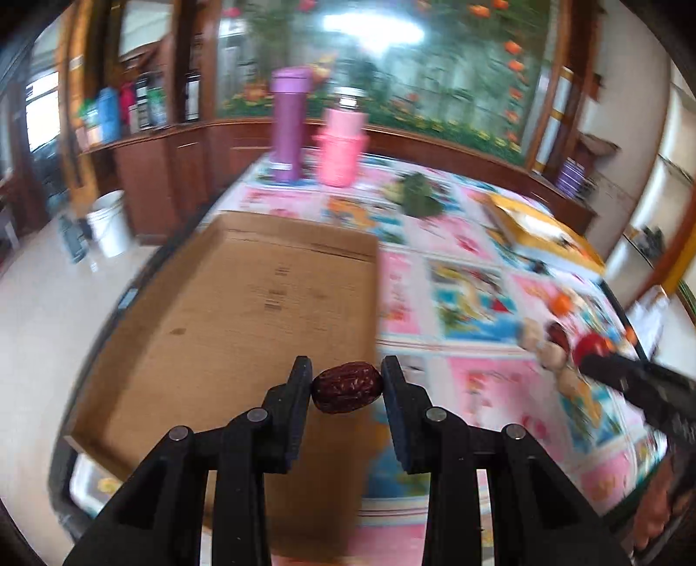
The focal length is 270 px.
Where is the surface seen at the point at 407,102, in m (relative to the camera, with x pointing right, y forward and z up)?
(0.305, 1.077, 0.958)

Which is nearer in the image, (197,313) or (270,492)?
(270,492)

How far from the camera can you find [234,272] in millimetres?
275

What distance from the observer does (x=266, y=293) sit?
0.851 ft

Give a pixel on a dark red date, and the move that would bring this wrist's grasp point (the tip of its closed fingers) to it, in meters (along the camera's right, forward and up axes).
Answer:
(347, 388), offset (0.000, -0.021, -0.006)

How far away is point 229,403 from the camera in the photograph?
0.17 metres

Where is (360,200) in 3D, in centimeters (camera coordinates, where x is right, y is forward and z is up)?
(2.3, 44.3, 16.1)

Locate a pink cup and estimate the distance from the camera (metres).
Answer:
(342, 148), 0.411 metres

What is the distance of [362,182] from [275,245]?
10.79 inches

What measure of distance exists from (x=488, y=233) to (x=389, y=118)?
1.03 m

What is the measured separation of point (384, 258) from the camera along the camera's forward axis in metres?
0.33

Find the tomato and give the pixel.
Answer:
(592, 346)

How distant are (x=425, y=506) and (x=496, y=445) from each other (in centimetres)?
13.0

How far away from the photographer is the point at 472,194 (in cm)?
54.1

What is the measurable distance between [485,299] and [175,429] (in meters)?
0.33

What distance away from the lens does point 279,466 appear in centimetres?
6.5

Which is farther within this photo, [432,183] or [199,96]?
[199,96]

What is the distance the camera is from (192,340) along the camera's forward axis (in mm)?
208

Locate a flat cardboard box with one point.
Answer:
[244,314]

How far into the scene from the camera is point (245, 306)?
244 mm

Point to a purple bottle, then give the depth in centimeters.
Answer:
(289, 131), 39.7 centimeters
